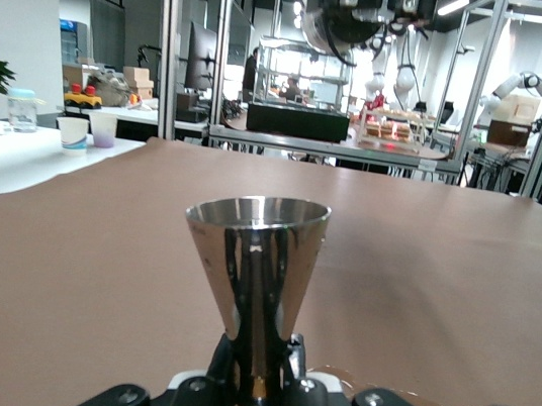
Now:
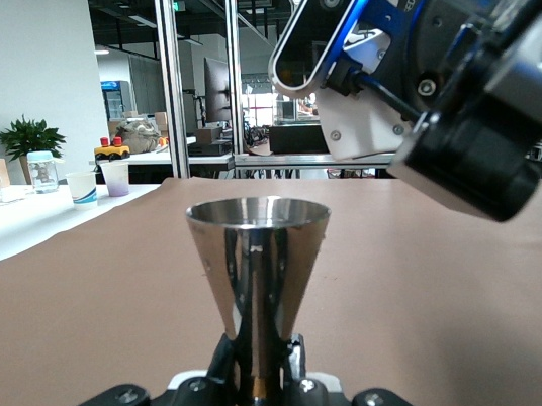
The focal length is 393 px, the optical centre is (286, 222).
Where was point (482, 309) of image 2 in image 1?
[439, 281]
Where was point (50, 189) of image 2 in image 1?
[28, 129]
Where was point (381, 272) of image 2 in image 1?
[361, 245]
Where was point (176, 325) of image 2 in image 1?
[200, 265]
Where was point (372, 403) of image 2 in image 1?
on the gripper
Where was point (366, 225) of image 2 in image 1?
[344, 207]
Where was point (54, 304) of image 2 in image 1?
[82, 237]
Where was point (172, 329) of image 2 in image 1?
[197, 268]
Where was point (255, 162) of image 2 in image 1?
[230, 134]
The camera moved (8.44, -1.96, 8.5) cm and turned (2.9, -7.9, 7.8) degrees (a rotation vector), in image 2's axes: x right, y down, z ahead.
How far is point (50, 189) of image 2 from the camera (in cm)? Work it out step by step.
Match in image 1: (28, 129)
Lens distortion: small
Corrected for the turn = (28, 129) rotated by (-2.9, 7.9, -7.8) degrees = (93, 185)
Disparity in x = 93 - 50 = 43 px
Pixels from centre = 93 - 286 = -193 px
Depth = (focal length * move right - pixels from centre * move ahead) / disparity = (393 * 8.44 - (-193) * 8.5) / 43 = (3316.92 - (-1640.5)) / 43 = 4957.42 / 43 = 115.3 cm
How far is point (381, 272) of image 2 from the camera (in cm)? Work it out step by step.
Match in image 1: (361, 245)
Lens distortion: small
Corrected for the turn = (361, 245) rotated by (-2.9, 7.9, -7.8) degrees = (423, 252)
Disparity in x = 423 - 381 = 42 px
Pixels from centre = 423 - 286 = 137 px
Depth = (focal length * move right - pixels from centre * move ahead) / disparity = (393 * 8.44 - 137 * 8.5) / 42 = (3316.92 - 1164.5) / 42 = 2152.42 / 42 = 51.2 cm
